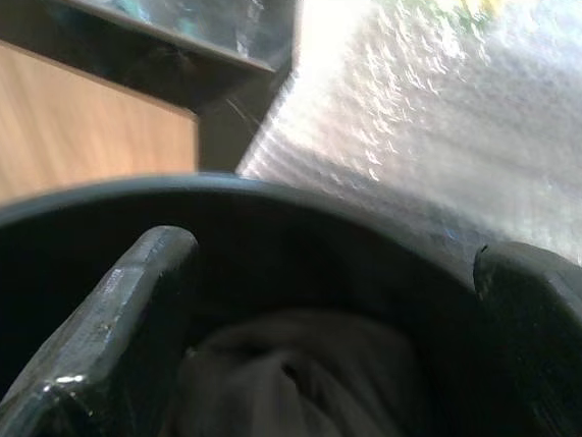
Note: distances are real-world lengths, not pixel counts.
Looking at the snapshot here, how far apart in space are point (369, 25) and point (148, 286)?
168mm

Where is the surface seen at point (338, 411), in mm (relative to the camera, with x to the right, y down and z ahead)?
(21, 85, 183)

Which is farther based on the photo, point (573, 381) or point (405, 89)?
point (405, 89)

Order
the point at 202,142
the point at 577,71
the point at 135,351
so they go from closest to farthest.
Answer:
the point at 135,351 < the point at 577,71 < the point at 202,142

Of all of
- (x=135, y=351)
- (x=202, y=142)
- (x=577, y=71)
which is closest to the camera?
(x=135, y=351)

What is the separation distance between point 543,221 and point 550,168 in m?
0.032

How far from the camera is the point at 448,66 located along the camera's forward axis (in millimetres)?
183

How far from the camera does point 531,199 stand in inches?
8.11

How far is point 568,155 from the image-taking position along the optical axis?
18.6 centimetres

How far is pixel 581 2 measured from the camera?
153 mm

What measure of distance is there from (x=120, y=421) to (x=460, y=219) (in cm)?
20.9

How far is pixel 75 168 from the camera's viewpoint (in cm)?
69.7

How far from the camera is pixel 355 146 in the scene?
220mm

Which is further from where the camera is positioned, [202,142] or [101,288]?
[202,142]

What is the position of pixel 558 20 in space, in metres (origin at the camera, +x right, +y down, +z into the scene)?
(0.106, -0.078, 0.159)

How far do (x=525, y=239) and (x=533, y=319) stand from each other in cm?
16.8

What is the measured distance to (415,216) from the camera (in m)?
0.238

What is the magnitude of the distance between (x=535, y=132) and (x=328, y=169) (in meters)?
0.101

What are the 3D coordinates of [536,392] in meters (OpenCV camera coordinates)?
(0.046, 0.032, 0.075)

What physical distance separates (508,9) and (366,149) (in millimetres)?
88

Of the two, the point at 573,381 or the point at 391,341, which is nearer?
the point at 573,381

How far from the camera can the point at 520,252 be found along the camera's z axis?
0.280 feet

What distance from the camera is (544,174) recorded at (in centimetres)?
19.6
